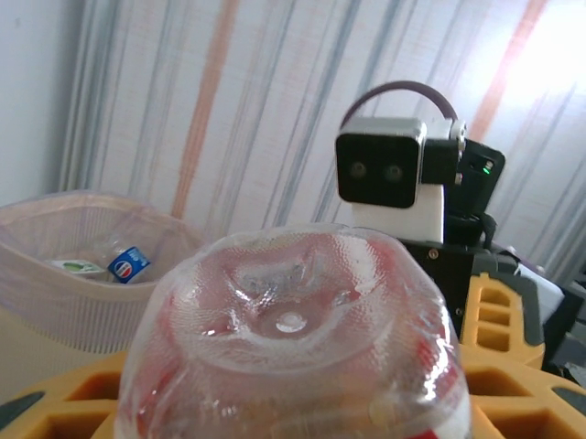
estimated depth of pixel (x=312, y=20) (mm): 667
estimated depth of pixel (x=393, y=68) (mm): 666
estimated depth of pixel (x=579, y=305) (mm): 420
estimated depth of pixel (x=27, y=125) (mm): 725
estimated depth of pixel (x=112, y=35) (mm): 724
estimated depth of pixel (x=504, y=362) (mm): 71
